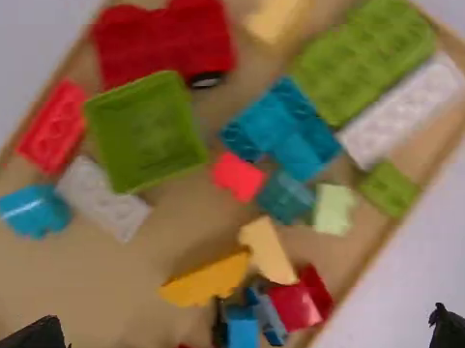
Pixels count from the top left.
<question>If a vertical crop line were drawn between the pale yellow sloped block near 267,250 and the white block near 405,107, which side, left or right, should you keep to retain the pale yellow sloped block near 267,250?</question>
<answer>left</answer>
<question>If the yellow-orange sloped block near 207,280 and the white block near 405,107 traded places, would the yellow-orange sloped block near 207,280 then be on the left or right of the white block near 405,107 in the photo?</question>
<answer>right</answer>
